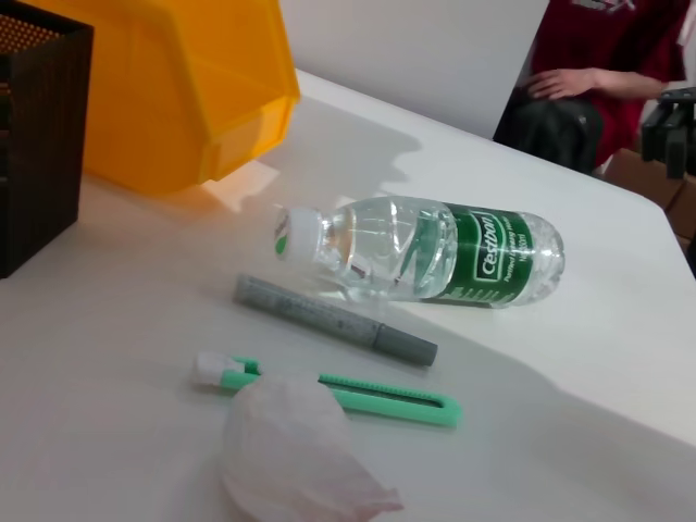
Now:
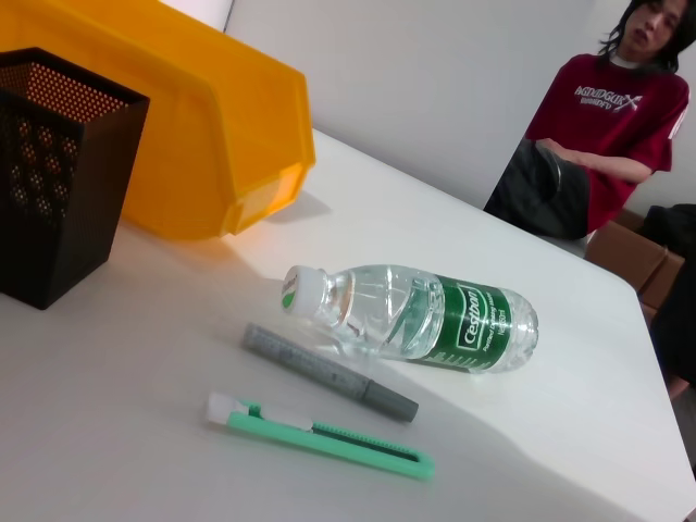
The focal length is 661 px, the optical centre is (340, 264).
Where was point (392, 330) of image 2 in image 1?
[400, 267]
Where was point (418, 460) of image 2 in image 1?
[442, 406]
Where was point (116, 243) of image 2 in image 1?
[86, 202]
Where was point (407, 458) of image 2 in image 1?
[429, 404]
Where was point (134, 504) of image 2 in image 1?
[115, 484]
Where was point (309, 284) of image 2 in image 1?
[302, 225]
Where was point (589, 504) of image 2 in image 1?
[638, 436]
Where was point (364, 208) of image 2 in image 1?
[362, 147]
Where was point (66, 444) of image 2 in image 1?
[33, 424]
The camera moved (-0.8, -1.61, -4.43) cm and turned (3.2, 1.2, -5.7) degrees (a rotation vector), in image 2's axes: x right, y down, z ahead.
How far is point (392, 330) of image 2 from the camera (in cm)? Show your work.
In image 1: (400, 267)
Lens distortion: small
Without the rotation = (400, 267) rotated by (-3.2, -1.2, 5.7) degrees = (384, 309)
Shift in y = 309 − 330 = -21 px
Pixels from centre = 309 − 264 = 45 px
Depth = (focal length × move down − pixels from centre × move ahead) ÷ shift = (661 × (-1.61) − 45 × (-4.43)) ÷ (-21) = (-1064.21 − (-199.35)) ÷ (-21) = -864.86 ÷ (-21) = 41.2 cm
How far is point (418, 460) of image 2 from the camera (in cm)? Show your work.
In image 1: (442, 406)
Lens distortion: small
Without the rotation = (442, 406) rotated by (-3.2, -1.2, 5.7) degrees = (413, 454)
Shift in y = 454 − 460 = -6 px, too small to triangulate
Estimated depth ≈ 35.9 cm
